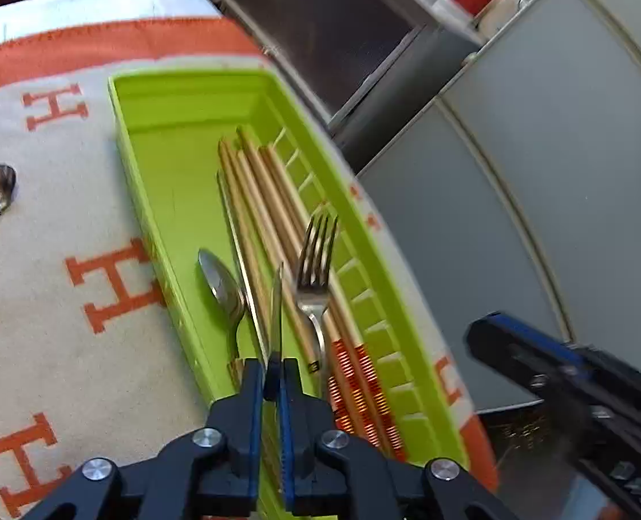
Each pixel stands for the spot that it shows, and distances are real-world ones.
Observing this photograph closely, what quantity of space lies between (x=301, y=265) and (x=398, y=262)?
10.2 cm

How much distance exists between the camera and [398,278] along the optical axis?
26.9cm

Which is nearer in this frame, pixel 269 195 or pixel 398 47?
pixel 269 195

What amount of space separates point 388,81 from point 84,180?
0.542 m

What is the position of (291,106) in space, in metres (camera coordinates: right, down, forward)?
(-0.017, -0.104, 0.222)

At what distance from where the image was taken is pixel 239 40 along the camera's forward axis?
1.008 feet

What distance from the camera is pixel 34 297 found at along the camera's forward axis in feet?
0.439

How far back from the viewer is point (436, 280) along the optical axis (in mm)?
632

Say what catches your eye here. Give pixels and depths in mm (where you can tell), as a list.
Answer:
- green tray [174,134]: 215 mm
- knife [276,312]

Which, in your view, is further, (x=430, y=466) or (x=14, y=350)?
(x=14, y=350)

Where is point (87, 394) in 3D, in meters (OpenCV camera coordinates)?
(-0.109, 0.064, 0.132)

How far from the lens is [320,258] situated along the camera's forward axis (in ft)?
0.700

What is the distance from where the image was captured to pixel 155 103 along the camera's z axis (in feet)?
0.634

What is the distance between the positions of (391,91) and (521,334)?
22.37 inches

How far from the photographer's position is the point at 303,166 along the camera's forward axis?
226 mm

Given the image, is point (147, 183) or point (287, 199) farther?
point (287, 199)

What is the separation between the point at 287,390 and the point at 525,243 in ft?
1.696

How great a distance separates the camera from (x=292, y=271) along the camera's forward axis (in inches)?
8.19
